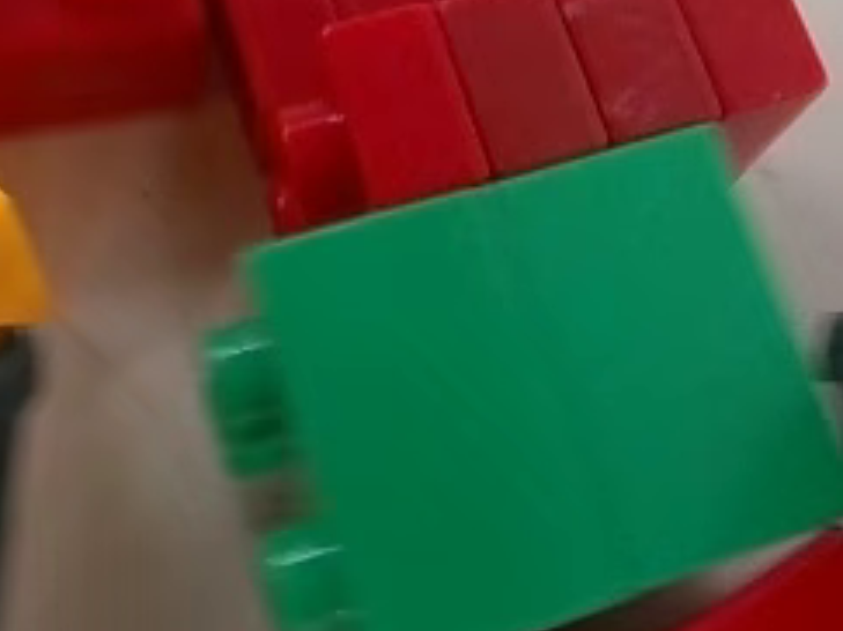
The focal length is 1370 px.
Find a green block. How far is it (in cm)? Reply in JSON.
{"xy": [532, 393], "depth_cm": 9.7}
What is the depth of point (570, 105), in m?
0.109
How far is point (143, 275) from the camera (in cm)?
12.3
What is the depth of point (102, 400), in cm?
11.8
